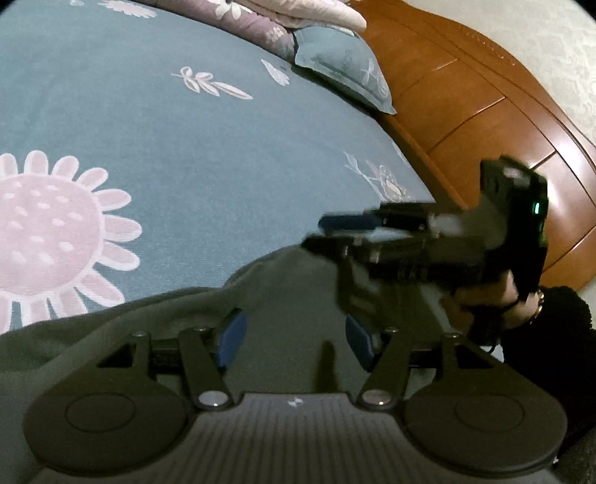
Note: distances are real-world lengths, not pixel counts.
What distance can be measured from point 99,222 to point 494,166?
279 millimetres

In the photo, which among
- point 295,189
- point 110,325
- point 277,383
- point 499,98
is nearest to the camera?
point 110,325

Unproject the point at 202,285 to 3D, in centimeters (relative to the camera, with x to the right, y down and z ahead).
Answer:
(-5.7, 2.1, 16.2)

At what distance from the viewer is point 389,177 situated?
1.881ft

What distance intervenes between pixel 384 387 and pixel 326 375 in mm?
106

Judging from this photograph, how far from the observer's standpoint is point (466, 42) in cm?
71.1

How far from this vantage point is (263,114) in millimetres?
357

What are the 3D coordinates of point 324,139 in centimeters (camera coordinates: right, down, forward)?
(5.0, -19.1, 44.7)

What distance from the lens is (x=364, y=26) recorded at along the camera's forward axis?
72.0 cm

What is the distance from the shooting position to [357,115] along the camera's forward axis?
76.5cm

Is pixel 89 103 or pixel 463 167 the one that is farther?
pixel 463 167

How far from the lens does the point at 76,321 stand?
92 millimetres

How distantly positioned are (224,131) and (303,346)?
231 millimetres

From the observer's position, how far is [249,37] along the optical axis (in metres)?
0.621

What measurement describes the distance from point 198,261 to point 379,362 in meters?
0.130

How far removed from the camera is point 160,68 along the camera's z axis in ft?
0.891

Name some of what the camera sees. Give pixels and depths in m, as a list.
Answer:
- wooden headboard (484, 104): 0.672 m
- blue flowered bedsheet (194, 156): 0.223 m
- blue pillow (343, 63): 0.692 m
- dark olive garment (283, 298): 0.180 m

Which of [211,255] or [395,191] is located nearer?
[211,255]
